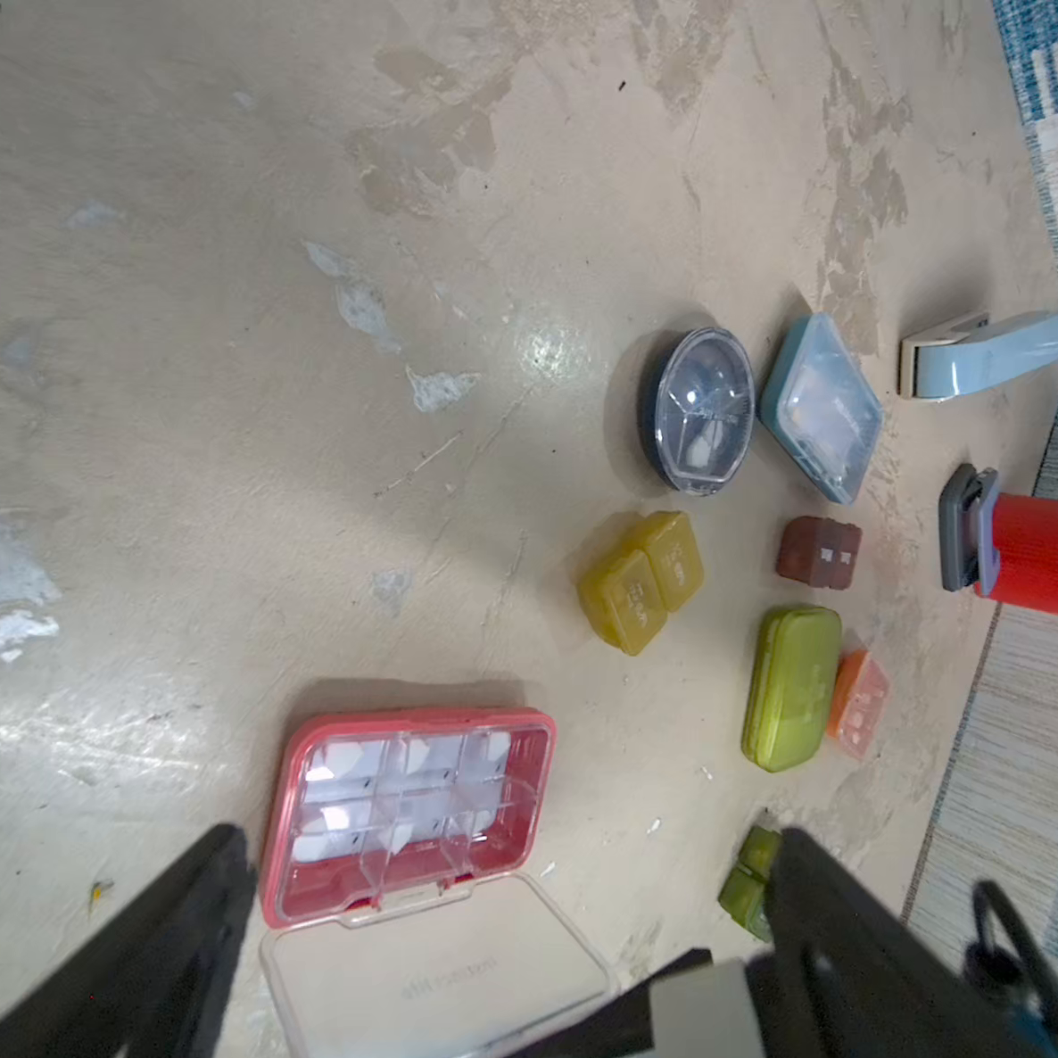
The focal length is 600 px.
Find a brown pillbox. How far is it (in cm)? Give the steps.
Position in the image: (820, 544)
Edge pixels: (810, 585), (826, 518)
Size in pixels = √((826 − 810)² + (585 − 518)²) = 69 px
True size ≈ 3.9 cm
Distance from the camera = focal length × true size / size in pixels = 600 × 3.9 / 69 = 33.9 cm
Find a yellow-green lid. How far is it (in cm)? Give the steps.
Position in the image: (802, 633)
Edge pixels: (777, 770), (806, 608)
Size in pixels = √((806 − 777)² + (770 − 608)²) = 165 px
True size ≈ 9.6 cm
Distance from the camera = focal length × true size / size in pixels = 600 × 9.6 / 165 = 34.9 cm
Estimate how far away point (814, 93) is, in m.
0.314
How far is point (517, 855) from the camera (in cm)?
24.8
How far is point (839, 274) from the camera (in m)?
0.356
